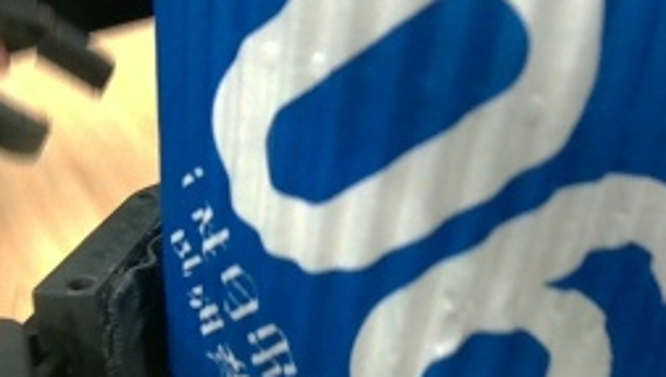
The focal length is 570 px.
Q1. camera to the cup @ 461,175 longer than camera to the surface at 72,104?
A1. No.

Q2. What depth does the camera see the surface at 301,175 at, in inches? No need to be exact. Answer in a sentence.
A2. Measured from the camera, the surface at 301,175 is 2in away.

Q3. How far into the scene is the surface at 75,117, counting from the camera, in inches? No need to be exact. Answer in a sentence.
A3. The surface at 75,117 has a depth from the camera of 17in.

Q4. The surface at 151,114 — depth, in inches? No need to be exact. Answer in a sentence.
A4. Along the camera's viewing axis, the surface at 151,114 is 17in out.

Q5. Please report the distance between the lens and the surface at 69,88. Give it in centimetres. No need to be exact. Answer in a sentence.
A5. In this image, the depth of the surface at 69,88 is roughly 47cm.

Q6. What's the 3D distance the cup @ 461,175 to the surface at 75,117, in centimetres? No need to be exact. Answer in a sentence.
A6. Going straight from the cup @ 461,175 to the surface at 75,117 covers 45cm.

